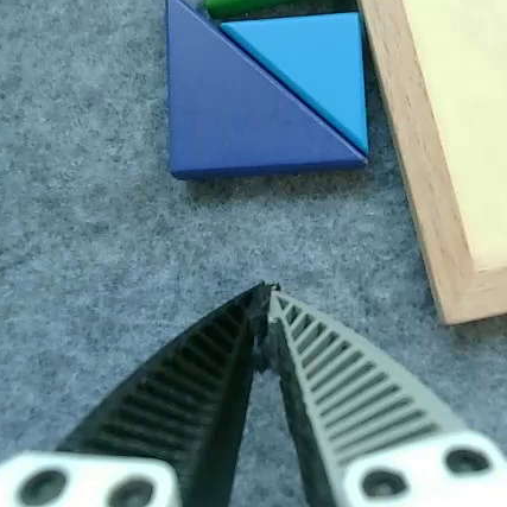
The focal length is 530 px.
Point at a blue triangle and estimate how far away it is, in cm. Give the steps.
Location: (312, 52)
Opposite edges: (293, 90), (357, 15)
Apparent size = √((357 − 293)² + (90 − 15)²) = 99 px
Actual size ≈ 2.3 cm
Depth = focal length × actual size ÷ apparent size = 530 × 2.3 ÷ 99 = 12.3 cm
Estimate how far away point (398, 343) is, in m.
0.128
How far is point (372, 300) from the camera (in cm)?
13.0
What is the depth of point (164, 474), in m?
0.071
